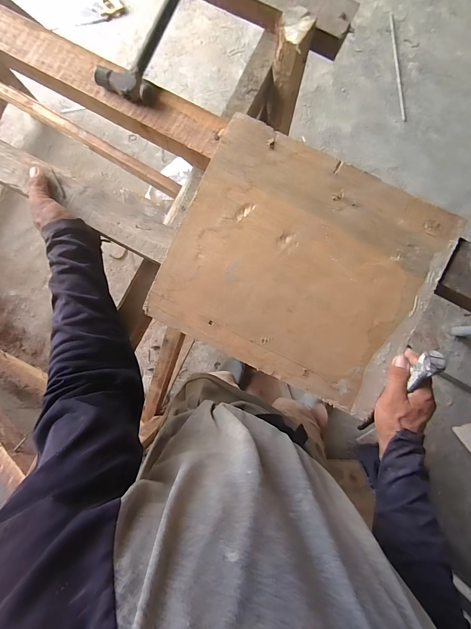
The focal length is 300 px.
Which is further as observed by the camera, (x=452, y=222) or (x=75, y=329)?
(x=452, y=222)

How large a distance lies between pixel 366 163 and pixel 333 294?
1310 mm

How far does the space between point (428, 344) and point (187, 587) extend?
1.565m

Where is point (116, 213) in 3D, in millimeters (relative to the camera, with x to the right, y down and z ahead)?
(-182, -155, 458)

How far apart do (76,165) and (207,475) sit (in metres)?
1.587

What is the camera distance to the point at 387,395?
0.418 meters

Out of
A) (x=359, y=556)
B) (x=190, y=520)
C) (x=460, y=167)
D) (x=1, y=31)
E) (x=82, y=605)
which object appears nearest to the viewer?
(x=82, y=605)

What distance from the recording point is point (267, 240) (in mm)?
447

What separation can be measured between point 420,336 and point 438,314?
0.128 m

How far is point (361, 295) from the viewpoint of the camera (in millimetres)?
442

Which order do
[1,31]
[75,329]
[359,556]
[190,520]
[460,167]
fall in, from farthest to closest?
[460,167] > [1,31] > [75,329] > [359,556] > [190,520]

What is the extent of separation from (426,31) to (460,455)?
2.054 m

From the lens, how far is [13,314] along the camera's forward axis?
4.525 feet

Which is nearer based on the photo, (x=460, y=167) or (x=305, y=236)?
(x=305, y=236)

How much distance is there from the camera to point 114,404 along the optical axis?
1.160 ft

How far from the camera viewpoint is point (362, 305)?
1.447 feet

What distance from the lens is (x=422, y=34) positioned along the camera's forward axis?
147.7 cm

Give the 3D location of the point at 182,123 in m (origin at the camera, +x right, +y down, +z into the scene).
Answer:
(-0.081, -0.293, 0.458)

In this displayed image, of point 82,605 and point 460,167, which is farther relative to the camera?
point 460,167

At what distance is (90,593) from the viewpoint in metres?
0.171

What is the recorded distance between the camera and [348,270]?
1.455 feet

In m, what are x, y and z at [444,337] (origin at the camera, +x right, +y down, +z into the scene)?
(0.976, 0.104, 1.425)

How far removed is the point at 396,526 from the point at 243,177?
500mm
